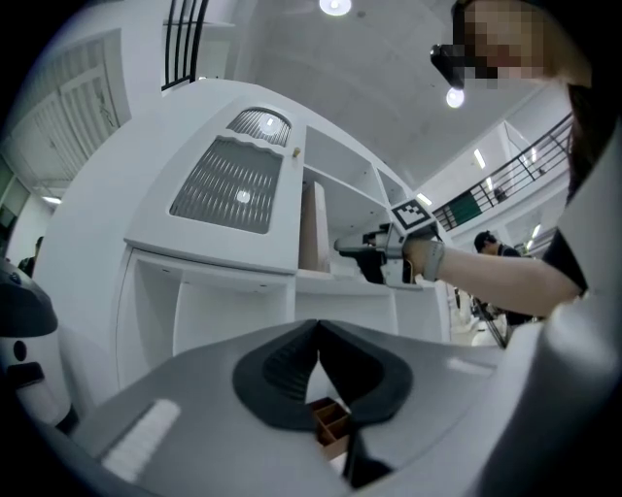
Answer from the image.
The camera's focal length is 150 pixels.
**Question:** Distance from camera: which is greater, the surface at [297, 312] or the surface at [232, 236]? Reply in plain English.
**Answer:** That would be the surface at [297, 312].

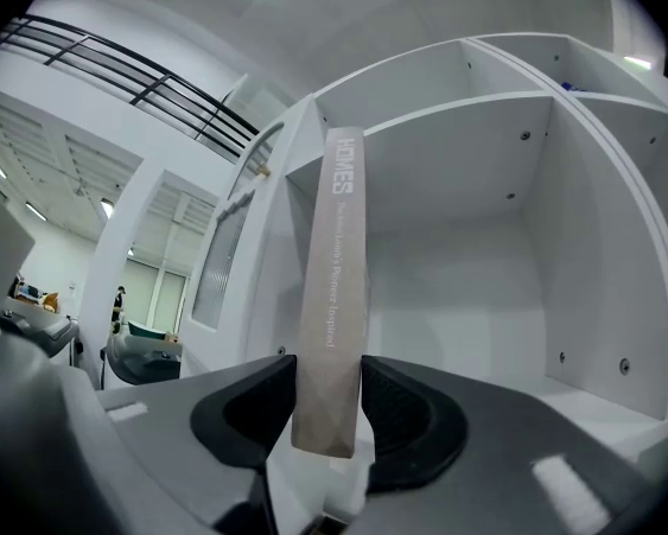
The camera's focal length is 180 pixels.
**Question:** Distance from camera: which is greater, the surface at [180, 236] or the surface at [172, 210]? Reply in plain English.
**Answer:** That would be the surface at [180, 236].

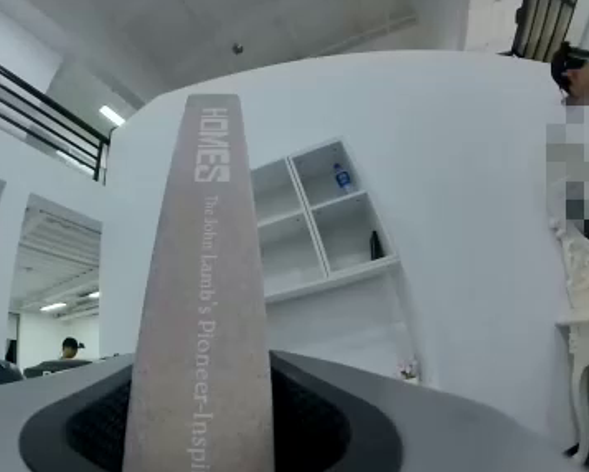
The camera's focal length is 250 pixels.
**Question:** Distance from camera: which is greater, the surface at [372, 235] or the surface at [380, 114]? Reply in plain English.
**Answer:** That would be the surface at [380, 114].

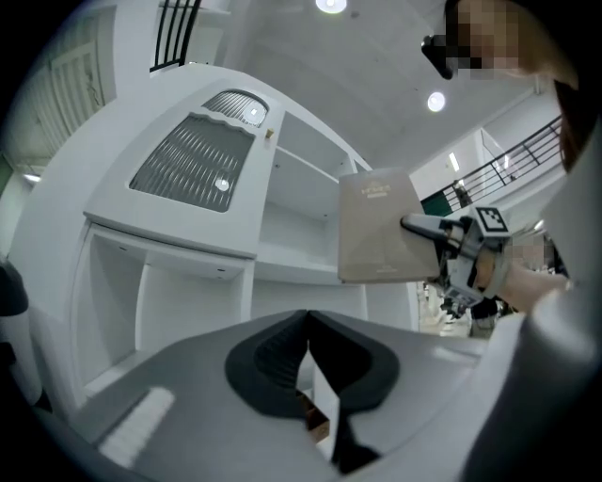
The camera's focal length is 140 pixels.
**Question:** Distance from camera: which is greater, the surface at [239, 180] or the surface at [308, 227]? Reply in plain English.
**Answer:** That would be the surface at [308, 227].

